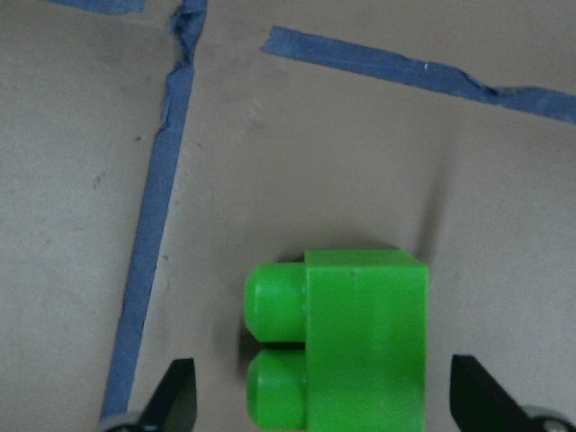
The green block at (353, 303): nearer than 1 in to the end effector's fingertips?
Nope.

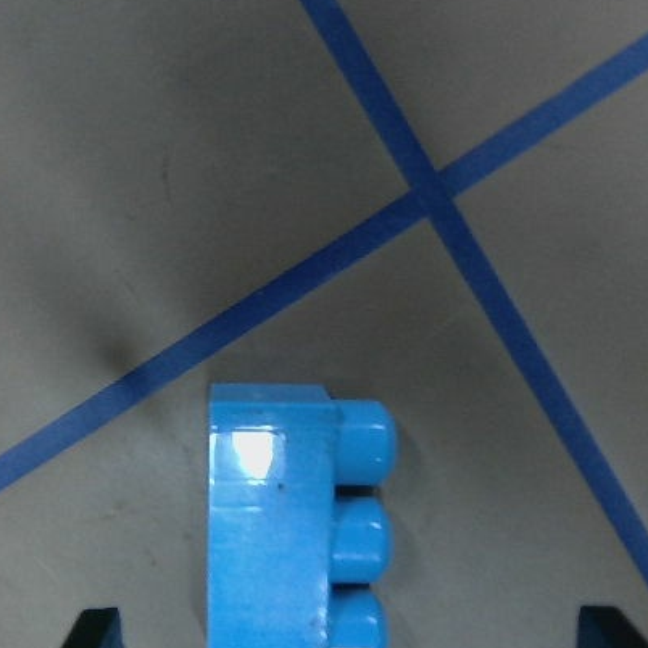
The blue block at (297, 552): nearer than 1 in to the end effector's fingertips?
Nope.

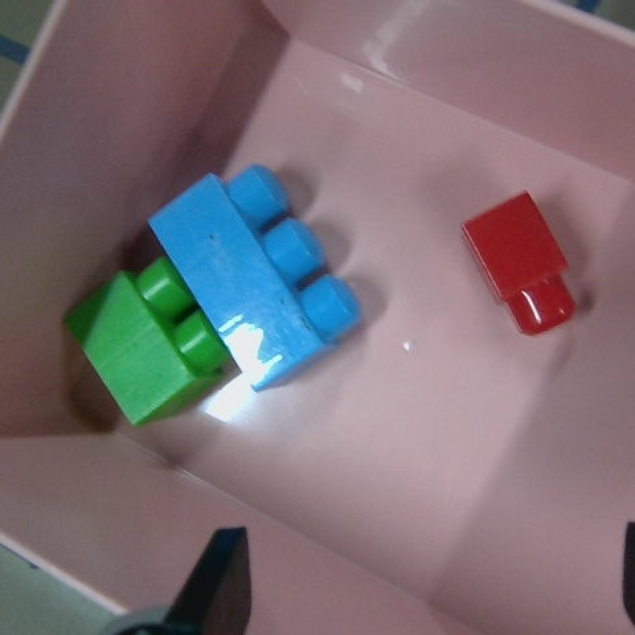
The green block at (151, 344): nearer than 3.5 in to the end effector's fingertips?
Nope.

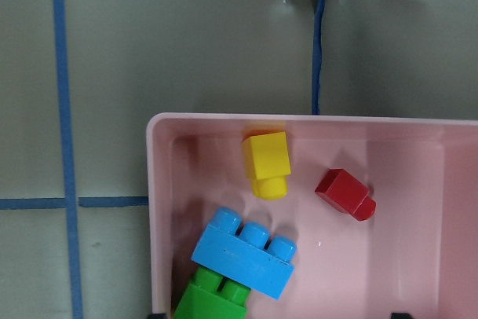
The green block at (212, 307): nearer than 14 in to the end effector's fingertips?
Yep.

